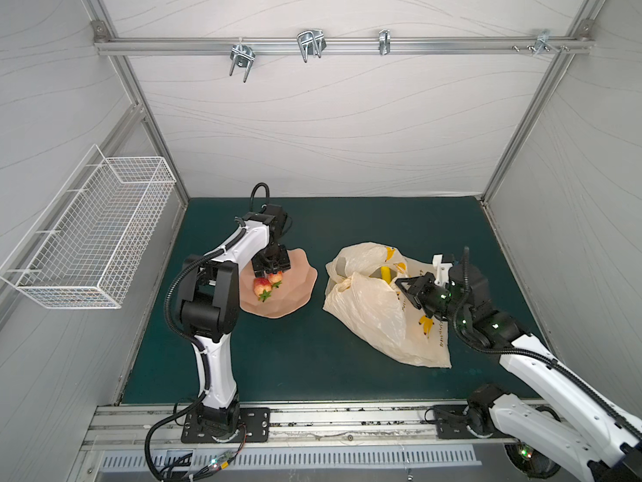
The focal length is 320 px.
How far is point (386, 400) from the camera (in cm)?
79.8
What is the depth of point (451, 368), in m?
0.84
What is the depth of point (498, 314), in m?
0.60
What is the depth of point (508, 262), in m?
1.08
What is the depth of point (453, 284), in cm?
60.4
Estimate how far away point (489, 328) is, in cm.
56.7
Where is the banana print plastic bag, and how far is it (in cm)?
(363, 290), 76.4 cm
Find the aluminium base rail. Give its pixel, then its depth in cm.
(400, 425), 76.4 cm
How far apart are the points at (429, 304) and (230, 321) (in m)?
0.41
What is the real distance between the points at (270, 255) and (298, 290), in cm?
20.1
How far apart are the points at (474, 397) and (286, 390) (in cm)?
45.4
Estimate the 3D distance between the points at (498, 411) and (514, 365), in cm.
16.0
